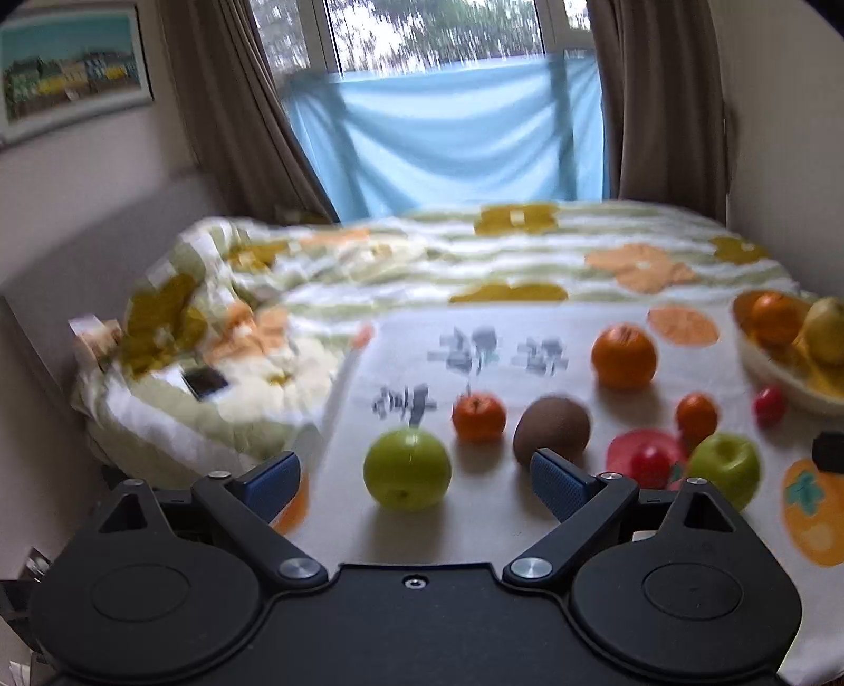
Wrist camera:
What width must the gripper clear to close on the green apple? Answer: Approximately 5.4 centimeters.
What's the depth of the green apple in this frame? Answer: Approximately 22.5 centimeters.
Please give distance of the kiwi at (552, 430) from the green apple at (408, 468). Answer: Approximately 9.5 centimeters.
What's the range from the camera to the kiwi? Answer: Approximately 24.0 centimeters.
